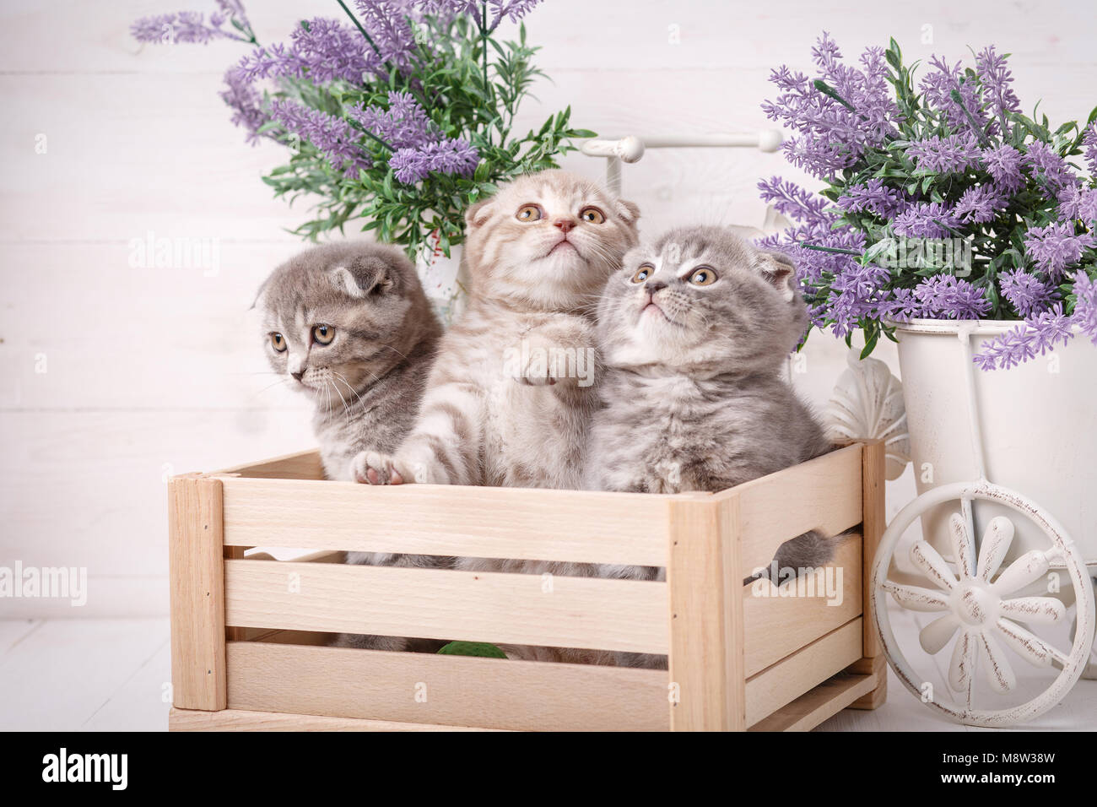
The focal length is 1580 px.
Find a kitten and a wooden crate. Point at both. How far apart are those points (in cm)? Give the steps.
Kitten: pixel (520, 354), depth: about 78.3 cm
Wooden crate: pixel (394, 690), depth: about 76.5 cm
Gap in the image plane: about 17.4 cm
Depth gap = 78.3 - 76.5 = 1.8 cm
Total distance = sqrt(gap in the image plane^2 + depth gap^2) = sqrt(17.4^2 + 1.8^2) = 17.5 cm
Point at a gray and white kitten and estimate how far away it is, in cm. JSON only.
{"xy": [354, 364], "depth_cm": 85.2}
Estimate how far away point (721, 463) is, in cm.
75.3
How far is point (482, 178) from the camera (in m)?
0.946
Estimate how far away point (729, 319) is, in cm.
75.5
